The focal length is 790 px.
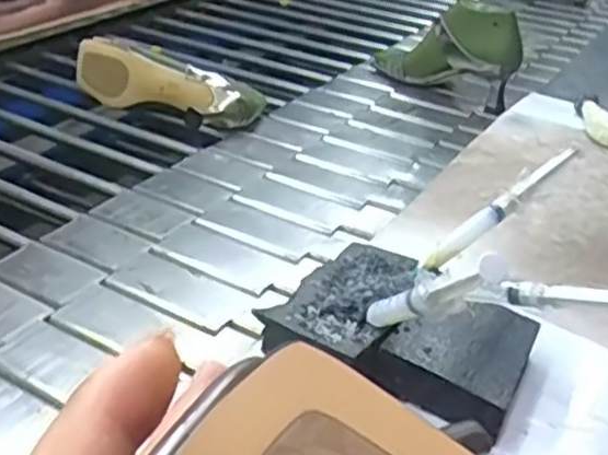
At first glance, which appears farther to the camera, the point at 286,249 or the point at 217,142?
the point at 217,142

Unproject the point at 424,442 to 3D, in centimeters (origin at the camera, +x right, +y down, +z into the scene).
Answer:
(2.8, 4.9, 17.9)

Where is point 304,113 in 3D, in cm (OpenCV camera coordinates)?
(0.0, -15.6, 107.7)

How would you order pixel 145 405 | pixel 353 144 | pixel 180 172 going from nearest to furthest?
1. pixel 145 405
2. pixel 180 172
3. pixel 353 144

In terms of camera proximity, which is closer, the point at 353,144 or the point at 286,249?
the point at 286,249

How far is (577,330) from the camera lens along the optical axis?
1.903 ft

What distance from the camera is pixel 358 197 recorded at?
862 millimetres

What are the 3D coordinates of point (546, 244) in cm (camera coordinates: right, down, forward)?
(20.9, 1.5, 67.3)

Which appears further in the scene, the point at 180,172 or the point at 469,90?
the point at 469,90

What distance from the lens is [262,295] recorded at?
27.65 inches

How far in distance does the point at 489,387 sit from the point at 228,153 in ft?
1.785

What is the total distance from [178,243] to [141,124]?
293 mm

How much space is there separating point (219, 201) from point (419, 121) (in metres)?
0.359

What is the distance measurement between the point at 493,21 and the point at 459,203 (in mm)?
398

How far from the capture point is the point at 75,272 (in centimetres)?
71.1

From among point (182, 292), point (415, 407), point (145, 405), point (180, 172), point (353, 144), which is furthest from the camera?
point (353, 144)

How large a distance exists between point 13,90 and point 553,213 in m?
0.739

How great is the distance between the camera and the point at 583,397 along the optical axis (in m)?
0.523

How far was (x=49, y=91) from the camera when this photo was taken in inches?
42.52

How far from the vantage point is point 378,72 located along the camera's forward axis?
3.987 ft

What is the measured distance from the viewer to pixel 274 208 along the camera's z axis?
2.742 ft

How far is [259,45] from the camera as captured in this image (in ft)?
4.409

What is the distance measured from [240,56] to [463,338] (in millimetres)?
868
